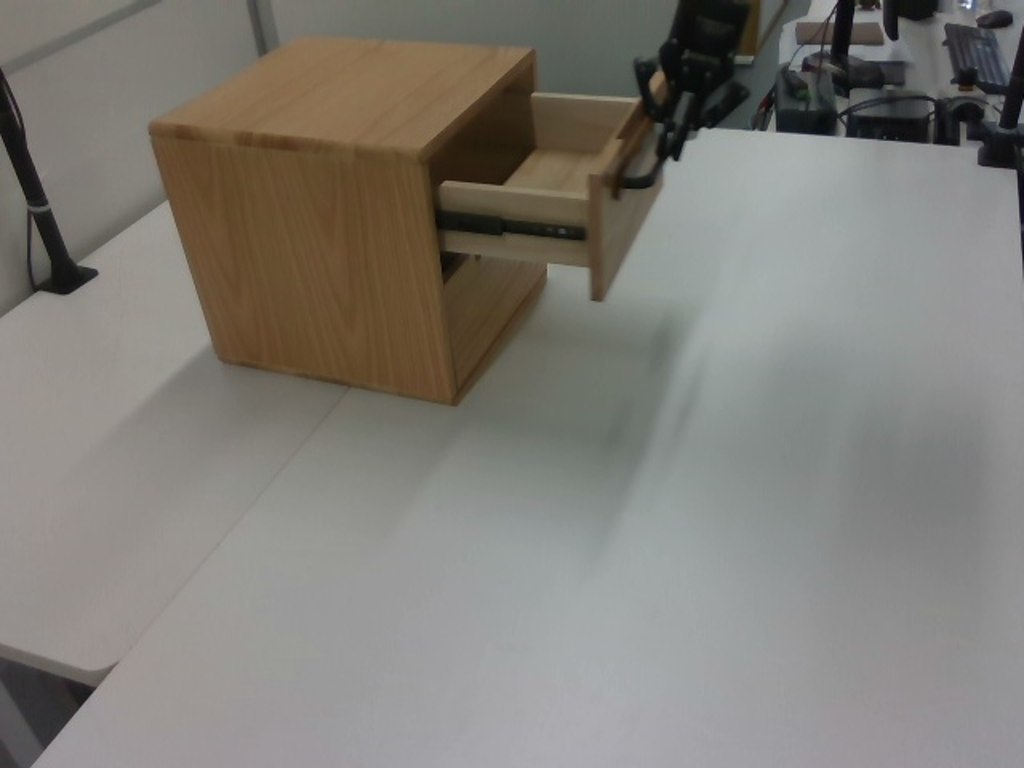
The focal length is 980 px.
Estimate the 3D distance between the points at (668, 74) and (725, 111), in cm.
7.7
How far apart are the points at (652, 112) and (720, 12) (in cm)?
12.8
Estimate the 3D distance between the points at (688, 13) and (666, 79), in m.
0.074
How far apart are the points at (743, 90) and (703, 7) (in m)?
0.110
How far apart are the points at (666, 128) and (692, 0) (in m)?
0.138
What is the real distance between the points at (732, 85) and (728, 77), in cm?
1.3
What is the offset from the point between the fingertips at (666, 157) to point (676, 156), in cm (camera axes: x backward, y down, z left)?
1.2, 0.1, -0.9
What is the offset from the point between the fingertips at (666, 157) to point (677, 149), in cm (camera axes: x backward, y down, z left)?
1.6, -0.5, -1.0
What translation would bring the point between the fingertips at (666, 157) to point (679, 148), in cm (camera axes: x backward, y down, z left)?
1.7, -0.7, -1.2
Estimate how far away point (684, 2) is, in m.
1.012
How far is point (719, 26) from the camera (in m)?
1.002
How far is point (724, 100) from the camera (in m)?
1.078
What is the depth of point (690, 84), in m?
1.058
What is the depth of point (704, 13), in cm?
99.7
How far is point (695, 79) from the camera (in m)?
1.055
